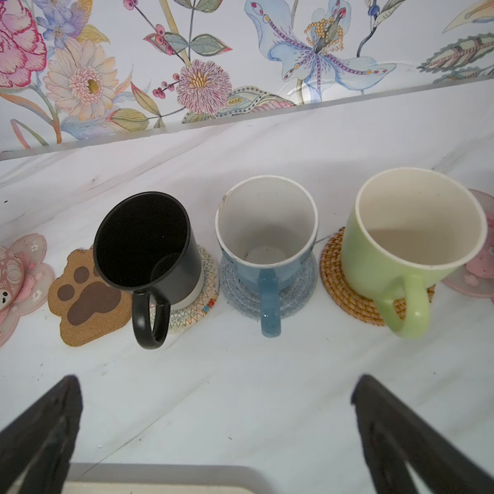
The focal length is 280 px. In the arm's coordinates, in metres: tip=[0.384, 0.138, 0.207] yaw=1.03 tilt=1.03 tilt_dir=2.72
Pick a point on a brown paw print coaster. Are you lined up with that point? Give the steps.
Brown paw print coaster: pixel (91, 306)
Going straight down, the gripper lands at: (252, 407)
Gap right in the image ~ -0.184 m
Gap up in the image ~ 0.099 m
Image right, in the arm's axes = (cos(yaw), sin(yaw)) = (cos(1.03), sin(1.03)) = (0.515, 0.857)
Image up, in the arm's axes = (-sin(yaw), cos(yaw)) = (-0.857, 0.515)
Move = gap right * image right + gap up * image up = -0.184 * (0.515, 0.857) + 0.099 * (-0.857, 0.515) = (-0.180, -0.107) m
New position = tip + move = (0.384, 0.138) + (-0.180, -0.107) = (0.204, 0.031) m
Distance to move = sqrt((-0.180)**2 + (-0.107)**2) = 0.209 m
Lined up (within 0.02 m)? 0.209 >= 0.02, so no
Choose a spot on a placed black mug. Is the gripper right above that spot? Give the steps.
Placed black mug: pixel (149, 235)
Going straight down, the gripper lands at: (252, 407)
Gap right in the image ~ -0.094 m
Gap up in the image ~ 0.147 m
Image right, in the arm's axes = (cos(yaw), sin(yaw)) = (cos(1.03), sin(1.03)) = (0.515, 0.857)
Image up, in the arm's axes = (-sin(yaw), cos(yaw)) = (-0.857, 0.515)
Move = gap right * image right + gap up * image up = -0.094 * (0.515, 0.857) + 0.147 * (-0.857, 0.515) = (-0.174, -0.005) m
New position = tip + move = (0.384, 0.138) + (-0.174, -0.005) = (0.210, 0.133) m
Distance to move = sqrt((-0.174)**2 + (-0.005)**2) = 0.174 m
Lined up (within 0.02 m)? 0.174 >= 0.02, so no
